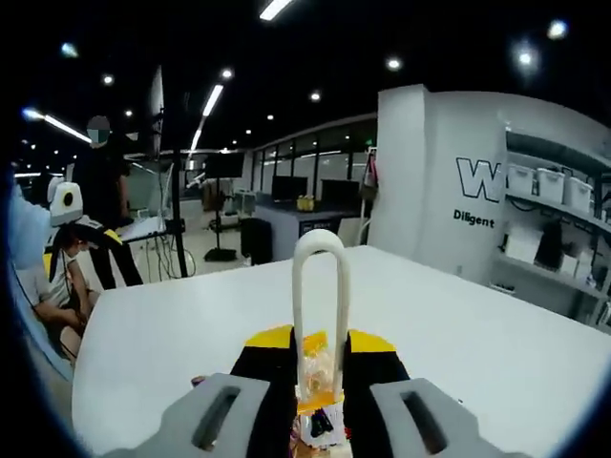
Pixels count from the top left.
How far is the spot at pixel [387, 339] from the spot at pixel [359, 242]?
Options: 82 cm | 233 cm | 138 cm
233 cm
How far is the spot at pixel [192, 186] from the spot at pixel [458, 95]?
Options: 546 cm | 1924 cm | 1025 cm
546 cm
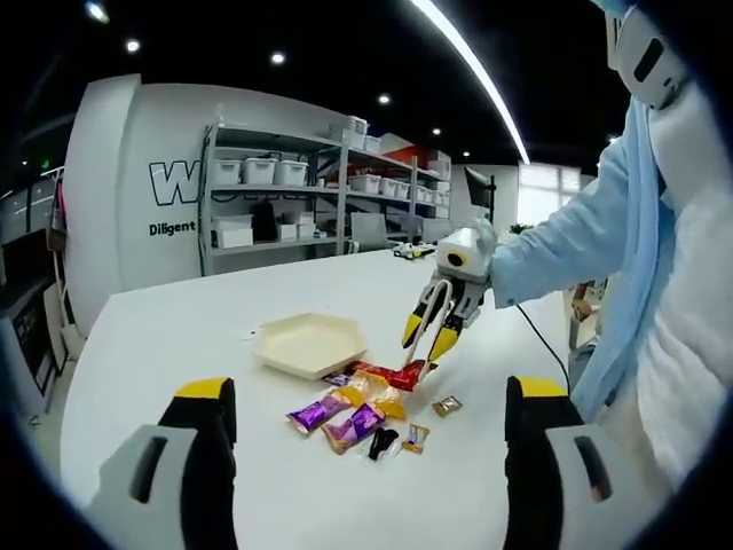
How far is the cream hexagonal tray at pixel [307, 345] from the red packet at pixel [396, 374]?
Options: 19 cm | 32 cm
19 cm
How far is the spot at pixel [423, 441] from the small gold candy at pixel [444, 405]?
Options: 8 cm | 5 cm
8 cm
